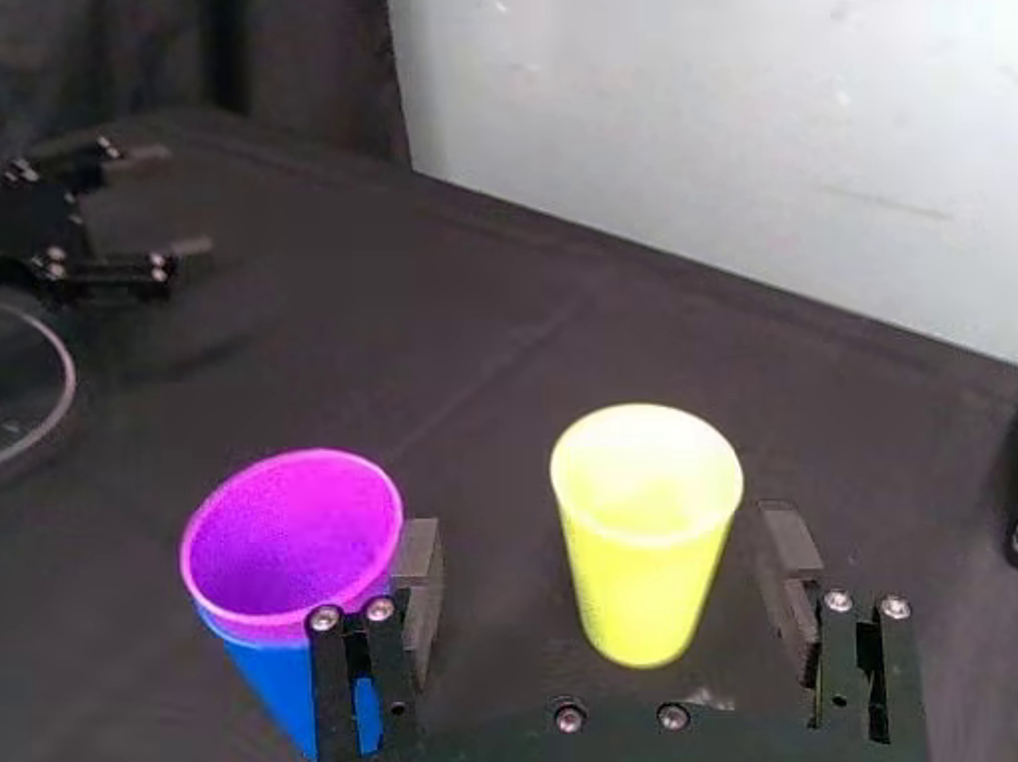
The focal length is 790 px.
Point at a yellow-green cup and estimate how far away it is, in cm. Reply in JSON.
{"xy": [647, 477], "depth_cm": 30.1}
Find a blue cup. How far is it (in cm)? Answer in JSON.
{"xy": [278, 671], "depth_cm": 22.0}
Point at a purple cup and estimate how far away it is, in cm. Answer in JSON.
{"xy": [296, 535], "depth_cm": 26.7}
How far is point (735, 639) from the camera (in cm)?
30.1
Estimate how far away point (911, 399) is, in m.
0.412
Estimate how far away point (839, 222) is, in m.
0.741
